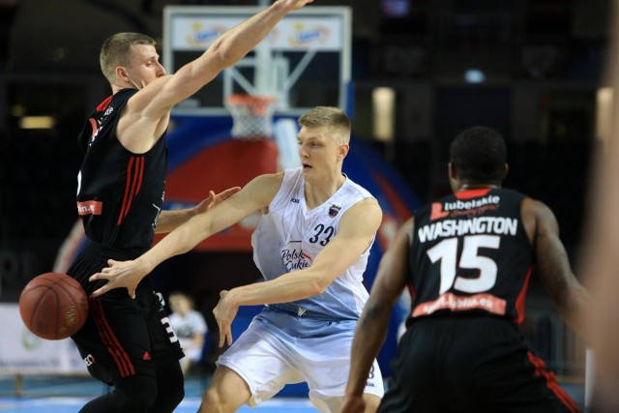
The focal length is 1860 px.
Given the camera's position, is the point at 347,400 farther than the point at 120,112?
No

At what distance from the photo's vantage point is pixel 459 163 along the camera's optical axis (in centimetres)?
731

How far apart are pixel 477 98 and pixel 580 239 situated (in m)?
7.26

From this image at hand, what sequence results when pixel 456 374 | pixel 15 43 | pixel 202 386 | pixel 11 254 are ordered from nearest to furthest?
pixel 456 374, pixel 202 386, pixel 11 254, pixel 15 43

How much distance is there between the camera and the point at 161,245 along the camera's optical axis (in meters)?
9.44

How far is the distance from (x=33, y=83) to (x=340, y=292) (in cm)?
3480

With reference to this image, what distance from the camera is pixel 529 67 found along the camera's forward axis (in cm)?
4597

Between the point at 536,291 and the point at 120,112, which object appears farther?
the point at 536,291

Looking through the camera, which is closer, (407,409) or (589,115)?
(407,409)

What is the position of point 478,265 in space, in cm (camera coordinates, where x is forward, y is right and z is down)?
(685, 62, 22)

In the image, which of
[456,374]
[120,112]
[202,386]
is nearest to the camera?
[456,374]

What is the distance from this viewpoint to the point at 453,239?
6.94 metres

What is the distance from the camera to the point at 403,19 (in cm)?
4744

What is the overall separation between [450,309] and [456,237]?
278mm

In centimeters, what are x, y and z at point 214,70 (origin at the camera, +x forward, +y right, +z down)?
(909, -47, -67)

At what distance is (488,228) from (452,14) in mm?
39842

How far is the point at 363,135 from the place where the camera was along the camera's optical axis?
151 ft

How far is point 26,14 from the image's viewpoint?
148 ft

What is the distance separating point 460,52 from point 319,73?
16.7m

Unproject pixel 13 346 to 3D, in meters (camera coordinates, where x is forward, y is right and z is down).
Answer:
(24.67, -3.94, 1.86)

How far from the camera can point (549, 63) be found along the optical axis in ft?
150

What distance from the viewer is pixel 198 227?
9.89 meters

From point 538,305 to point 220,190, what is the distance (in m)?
6.84
